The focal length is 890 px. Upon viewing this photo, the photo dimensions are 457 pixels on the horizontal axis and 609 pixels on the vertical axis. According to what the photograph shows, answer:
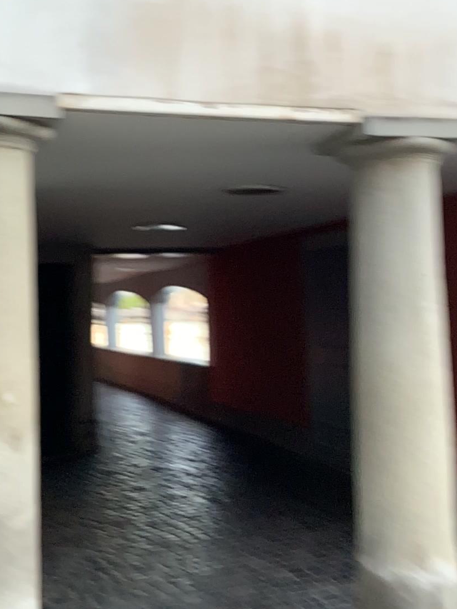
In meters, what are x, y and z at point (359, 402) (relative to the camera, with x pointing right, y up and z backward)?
(0.54, -0.40, -3.64)

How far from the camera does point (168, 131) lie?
356 cm

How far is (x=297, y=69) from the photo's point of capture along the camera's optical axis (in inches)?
132

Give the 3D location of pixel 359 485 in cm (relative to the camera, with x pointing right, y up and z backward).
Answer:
(53, -73, -363)

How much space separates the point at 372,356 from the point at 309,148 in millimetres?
931

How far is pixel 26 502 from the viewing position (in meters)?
2.99

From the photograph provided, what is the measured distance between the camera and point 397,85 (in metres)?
3.48

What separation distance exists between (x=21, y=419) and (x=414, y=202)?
5.69 feet

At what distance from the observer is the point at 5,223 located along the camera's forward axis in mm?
3008

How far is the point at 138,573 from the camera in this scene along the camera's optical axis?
4.80 metres

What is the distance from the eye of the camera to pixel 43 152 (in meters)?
4.01

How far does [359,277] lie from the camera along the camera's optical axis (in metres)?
3.70

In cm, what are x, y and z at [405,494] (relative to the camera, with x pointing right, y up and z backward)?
(70, -75, -354)

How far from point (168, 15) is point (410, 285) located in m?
1.41

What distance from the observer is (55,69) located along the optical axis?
307 centimetres
